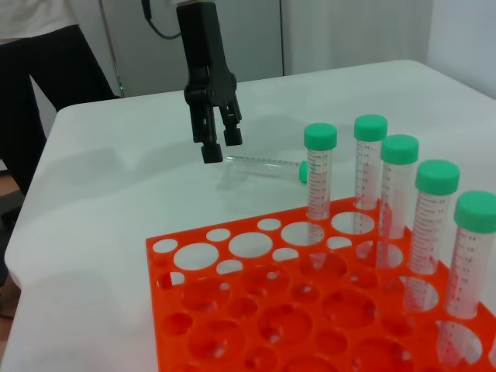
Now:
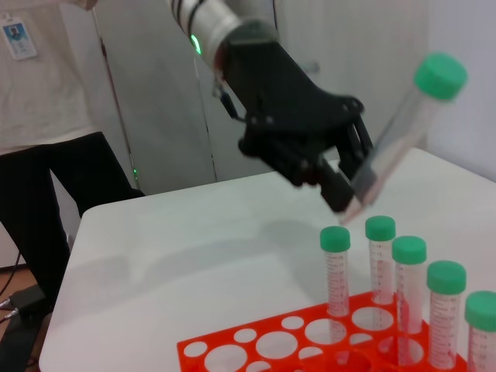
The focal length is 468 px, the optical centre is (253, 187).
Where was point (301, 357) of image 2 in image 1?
[275, 258]
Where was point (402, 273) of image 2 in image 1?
[389, 175]
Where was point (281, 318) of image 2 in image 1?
[258, 220]
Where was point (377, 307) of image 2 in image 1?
[359, 212]
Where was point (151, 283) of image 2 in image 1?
[126, 183]
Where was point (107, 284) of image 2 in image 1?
[79, 182]
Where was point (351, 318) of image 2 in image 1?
[330, 221]
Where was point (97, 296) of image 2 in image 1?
[68, 193]
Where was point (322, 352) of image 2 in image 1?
[297, 253]
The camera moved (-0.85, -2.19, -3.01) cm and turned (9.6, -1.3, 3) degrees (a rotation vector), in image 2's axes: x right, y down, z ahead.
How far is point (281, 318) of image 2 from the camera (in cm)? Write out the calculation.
Match in image 1: (258, 220)
Lens distortion: small
Without the rotation = (258, 220) rotated by (-9.6, 1.3, -3) degrees = (273, 300)
Parallax in y = 300 - 318 = -18 px
Pixels from centre = 300 - 187 = 113 px
Depth = (focal length · move down - pixels from centre · move ahead) / parallax = (468 · (-2.19) - 113 · (-3.01)) / (-18) = (-1024.92 - (-340.13)) / (-18) = -684.79 / (-18) = 38.0 cm
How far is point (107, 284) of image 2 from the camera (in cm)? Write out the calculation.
Match in image 1: (79, 182)
Lens distortion: small
Without the rotation = (79, 182) rotated by (-9.6, 1.3, -3) degrees = (91, 270)
Parallax in x = 91 - 107 = -16 px
Pixels from centre = 91 - 253 = -162 px
Depth = (focal length · move right - pixels from centre · move ahead) / parallax = (468 · (-0.85) - (-162) · (-3.01)) / (-16) = (-397.8 - 487.62) / (-16) = -885.42 / (-16) = 55.3 cm
